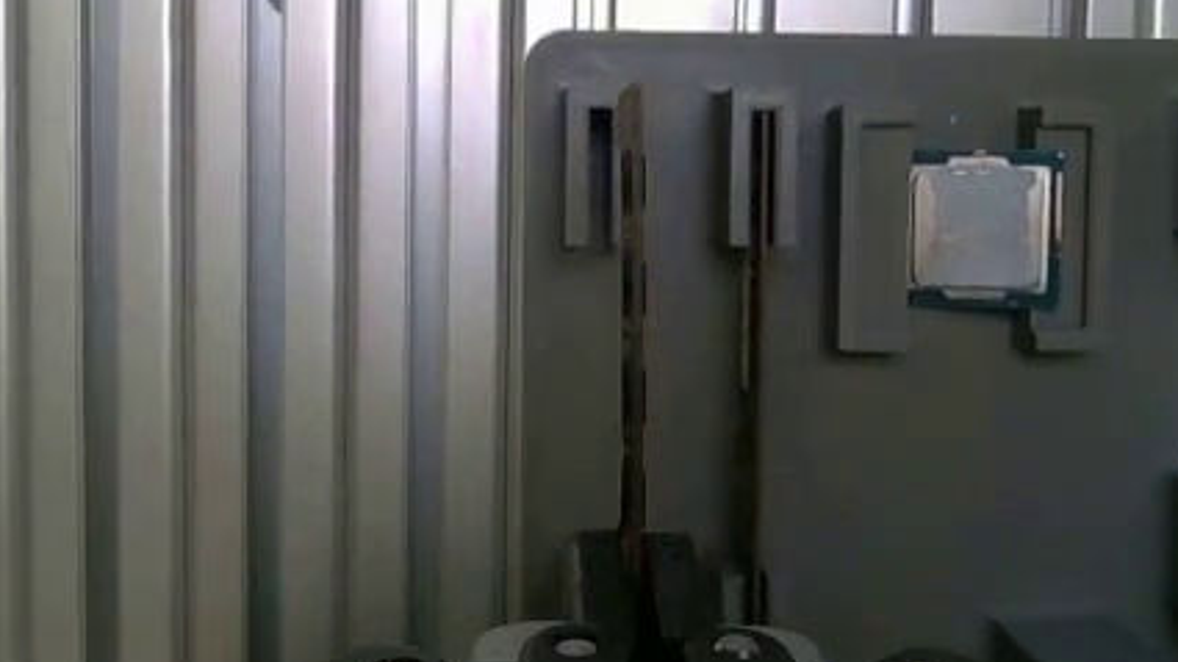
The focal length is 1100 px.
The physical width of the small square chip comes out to 3.3cm.
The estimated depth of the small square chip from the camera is 25.5cm.
